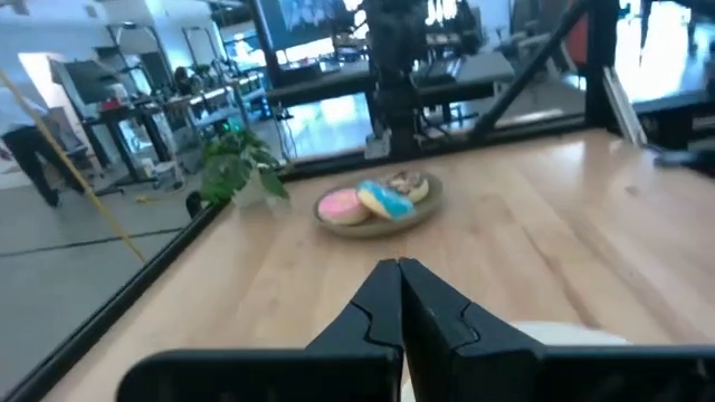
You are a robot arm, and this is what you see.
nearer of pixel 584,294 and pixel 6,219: Pixel 584,294
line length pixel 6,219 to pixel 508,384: 544.3 cm
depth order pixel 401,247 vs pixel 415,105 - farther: Pixel 415,105
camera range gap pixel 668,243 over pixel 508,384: 29.8 cm
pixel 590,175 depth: 49.3 cm
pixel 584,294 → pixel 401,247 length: 19.3 cm
